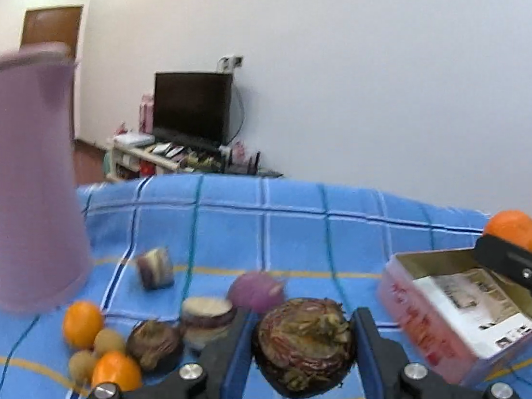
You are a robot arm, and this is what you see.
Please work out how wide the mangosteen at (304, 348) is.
approx. 3.7 centimeters
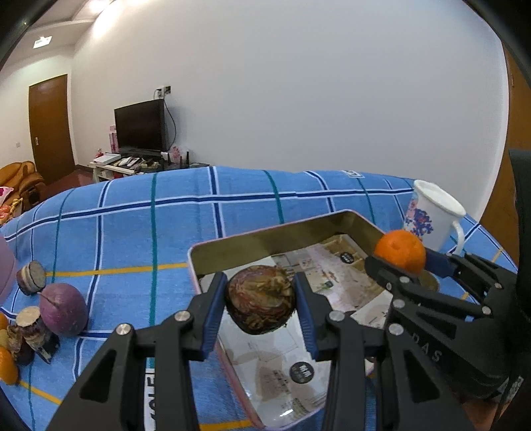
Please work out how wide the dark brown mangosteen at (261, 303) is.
approx. 3.7 centimeters
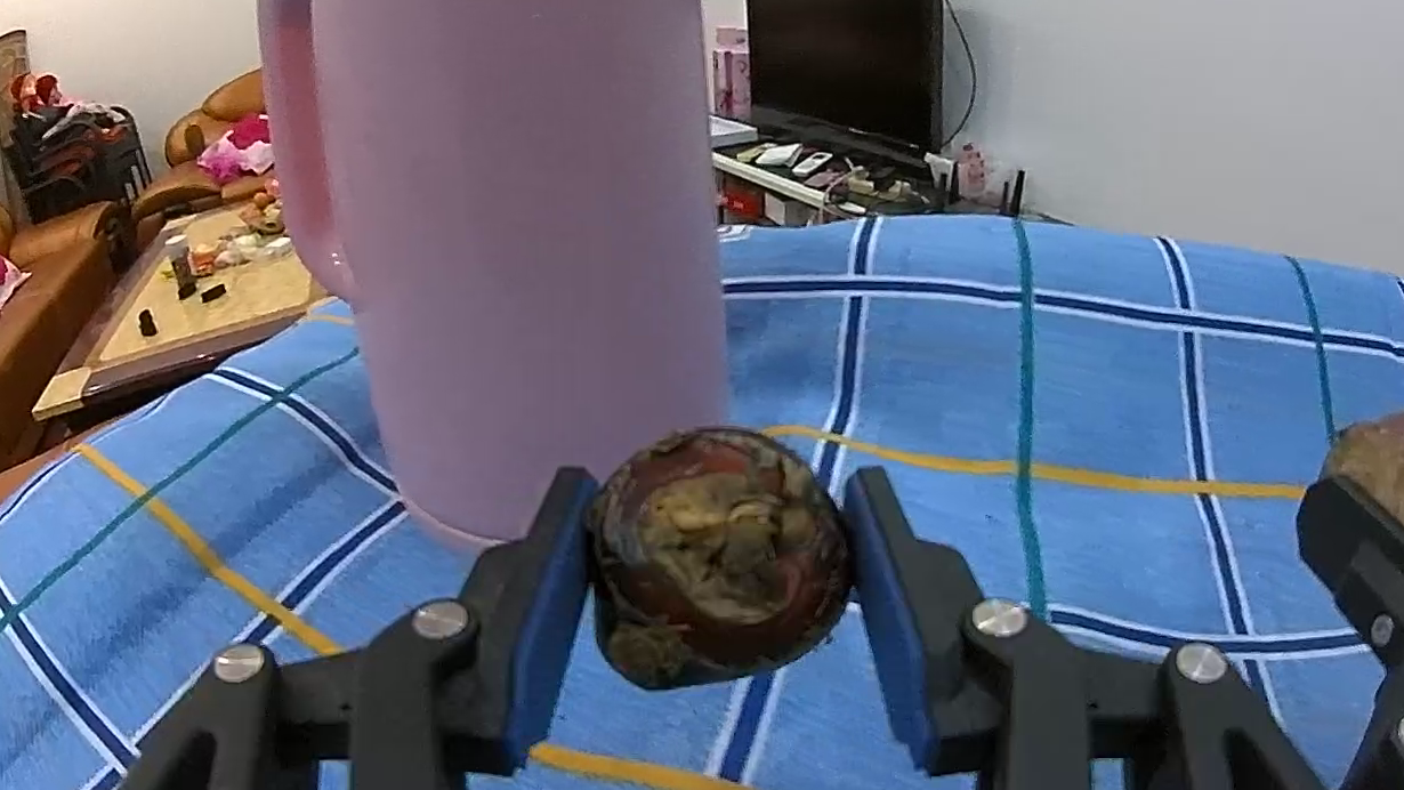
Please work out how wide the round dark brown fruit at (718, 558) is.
approx. 4.0 centimeters
